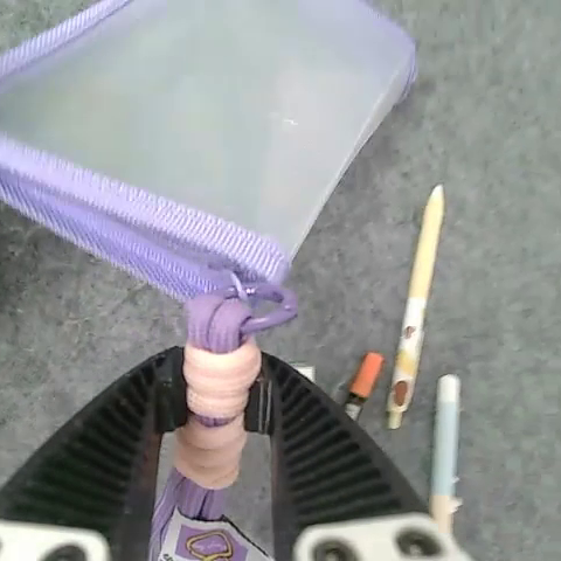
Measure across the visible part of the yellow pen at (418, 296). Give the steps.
Real size: about 15.1 cm
Endpoints: (394, 428), (440, 184)
Apparent size = sqrt((440 - 394)^2 + (428 - 184)^2) = 248 px
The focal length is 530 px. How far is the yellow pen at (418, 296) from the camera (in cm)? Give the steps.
Depth = focal length * real size / apparent size = 530 * 15.1 / 248 = 32.3 cm
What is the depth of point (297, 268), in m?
0.305
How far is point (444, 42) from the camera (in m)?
0.333
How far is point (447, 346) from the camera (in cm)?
32.8
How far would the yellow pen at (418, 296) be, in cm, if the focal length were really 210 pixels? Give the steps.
Depth = focal length * real size / apparent size = 210 * 15.1 / 248 = 12.8 cm
